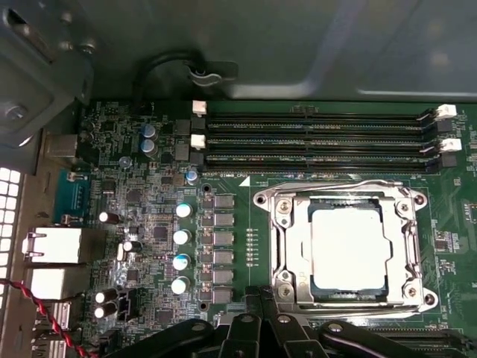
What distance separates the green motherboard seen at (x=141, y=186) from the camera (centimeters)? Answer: 17.5 centimeters.
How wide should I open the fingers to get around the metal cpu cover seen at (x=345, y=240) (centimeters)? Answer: 8.2 centimeters.
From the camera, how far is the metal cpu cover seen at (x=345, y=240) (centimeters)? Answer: 16.2 centimeters.
